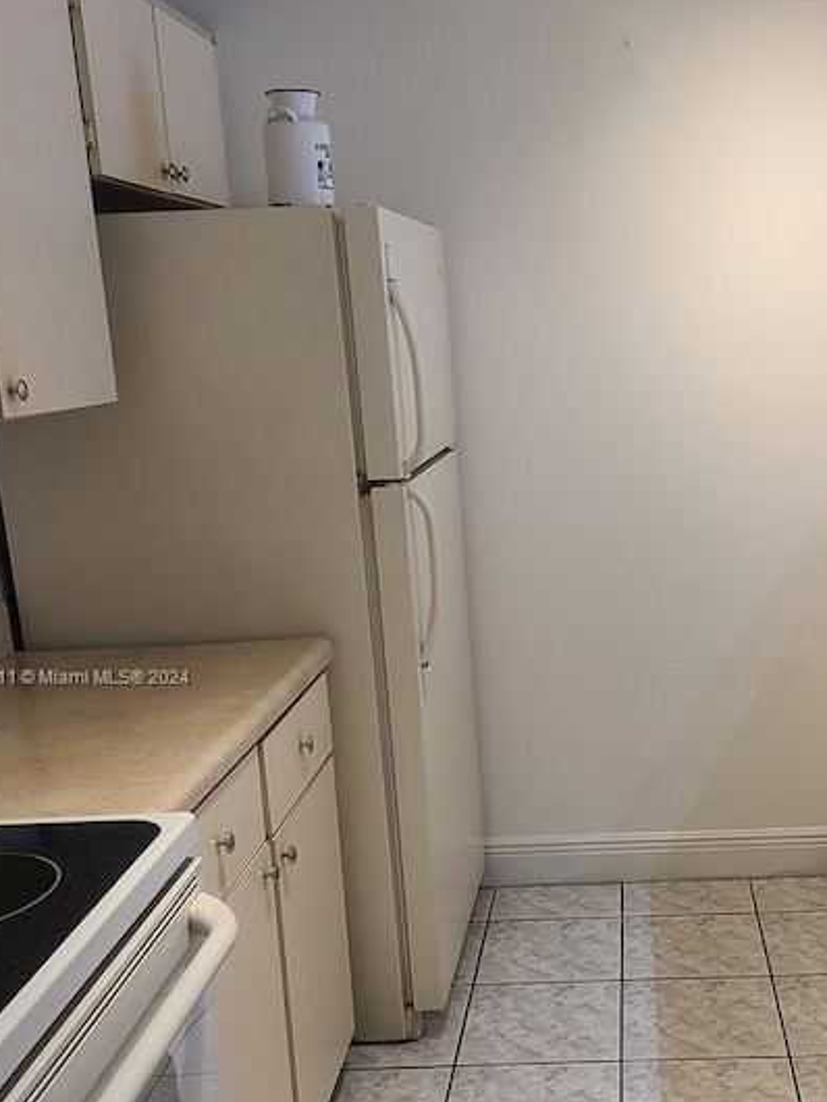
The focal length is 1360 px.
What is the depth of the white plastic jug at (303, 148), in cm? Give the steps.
Endpoints: (293, 88), (301, 207)
Actual size ≈ 23.3 cm
Apparent size = √((301 − 293)² + (207 − 88)²) = 119 px
Depth = focal length × actual size / apparent size = 1360 × 23.3 / 119 = 266.3 cm
